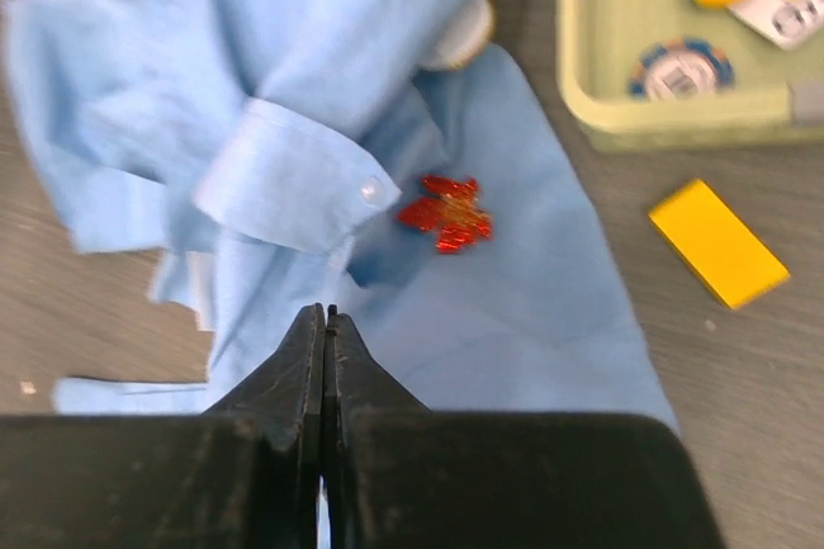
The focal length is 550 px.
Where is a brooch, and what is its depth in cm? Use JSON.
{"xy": [445, 212], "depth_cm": 27.4}
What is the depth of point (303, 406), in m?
0.082
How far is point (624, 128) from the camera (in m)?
0.183
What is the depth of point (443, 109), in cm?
28.0
